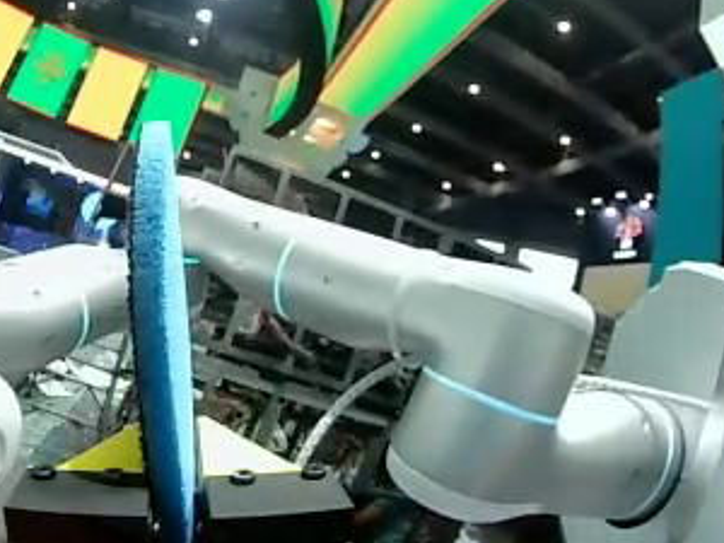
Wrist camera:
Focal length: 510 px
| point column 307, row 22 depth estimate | 5.21m |
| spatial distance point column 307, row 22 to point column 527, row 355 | 5.64m |
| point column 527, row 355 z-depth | 0.34m |
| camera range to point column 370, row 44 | 5.49m |
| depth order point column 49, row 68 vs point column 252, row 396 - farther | point column 49, row 68 |
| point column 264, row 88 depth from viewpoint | 6.84m |
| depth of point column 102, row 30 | 5.94m |
